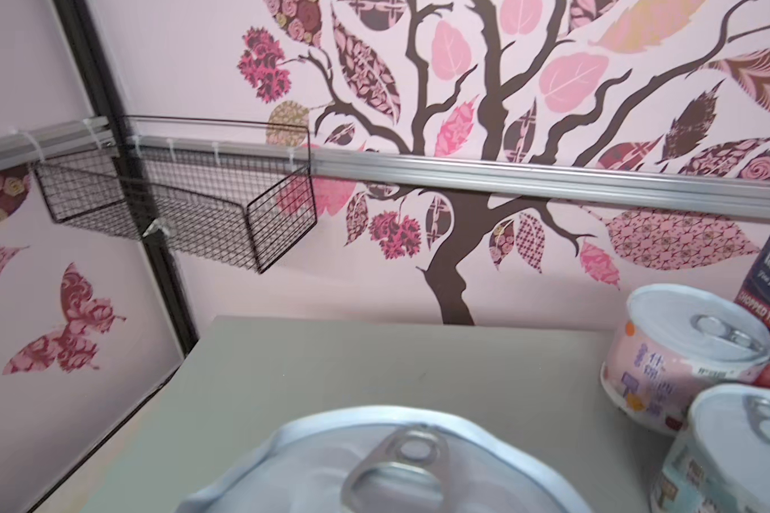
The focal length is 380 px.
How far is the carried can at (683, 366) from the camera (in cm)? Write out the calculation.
Physical size ≈ 9.3 cm
Opposite edges: (658, 431), (713, 294)
Size in pixels = √((713 - 658)² + (431 - 294)²) = 148 px
Distance from the camera = focal length · physical size / size in pixels = 380 · 9.3 / 148 = 23.9 cm
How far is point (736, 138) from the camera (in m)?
0.395
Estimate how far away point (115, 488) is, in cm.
22.1
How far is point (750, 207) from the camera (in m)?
0.390
